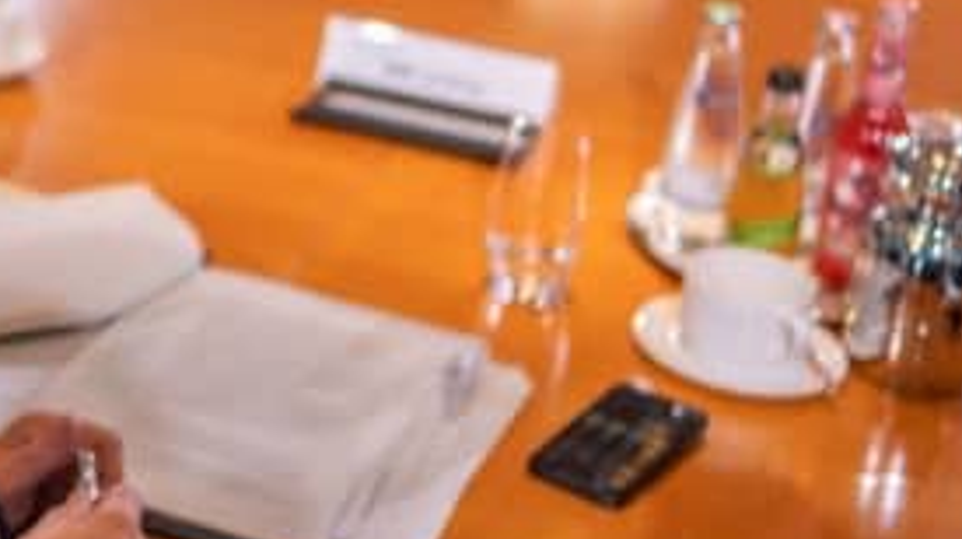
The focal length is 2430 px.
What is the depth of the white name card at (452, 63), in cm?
214.3
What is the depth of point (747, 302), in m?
1.713
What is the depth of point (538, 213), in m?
1.938
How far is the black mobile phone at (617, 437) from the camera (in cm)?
160.8
